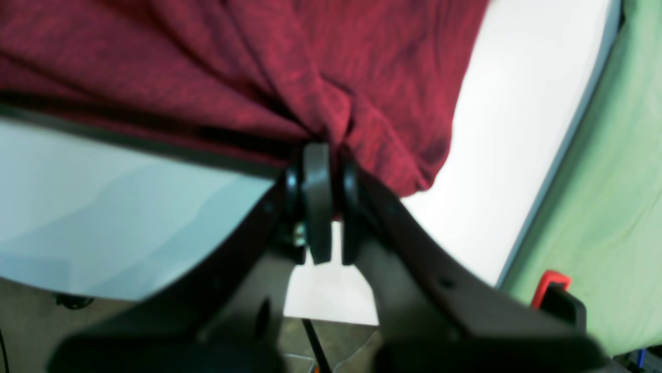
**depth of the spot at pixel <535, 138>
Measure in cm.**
17.0

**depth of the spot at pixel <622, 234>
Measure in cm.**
23.4

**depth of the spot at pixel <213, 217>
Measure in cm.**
12.2

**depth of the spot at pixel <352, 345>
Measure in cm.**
118.3

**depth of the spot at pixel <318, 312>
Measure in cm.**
15.0

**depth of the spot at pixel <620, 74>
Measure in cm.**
17.7

